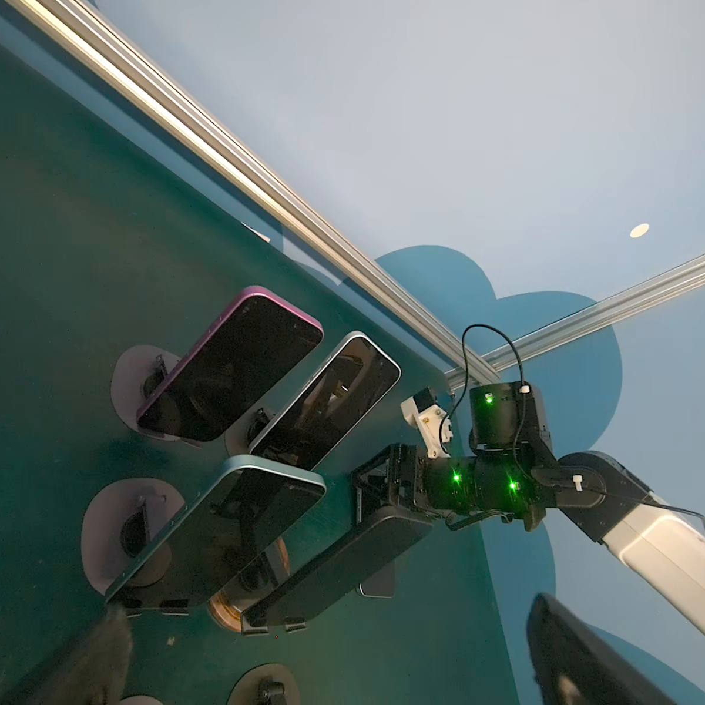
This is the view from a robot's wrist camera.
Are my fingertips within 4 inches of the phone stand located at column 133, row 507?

no

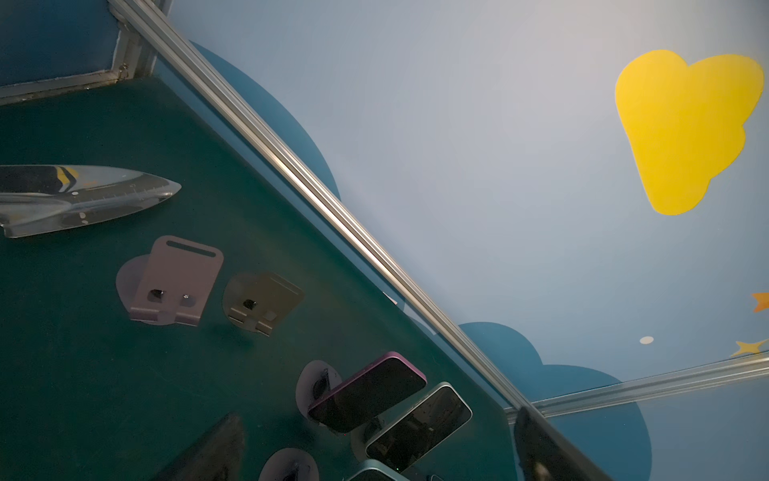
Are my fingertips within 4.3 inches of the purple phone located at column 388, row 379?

no

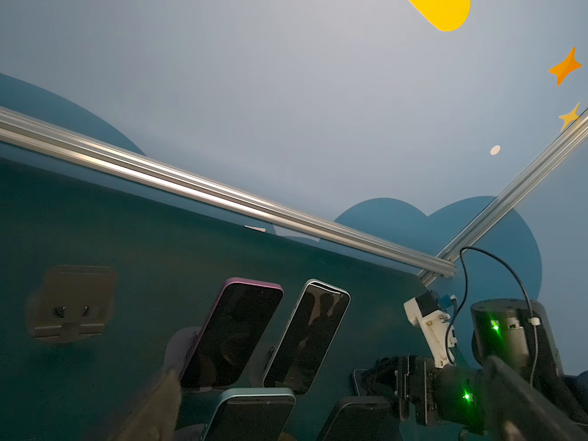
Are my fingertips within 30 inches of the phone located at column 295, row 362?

yes

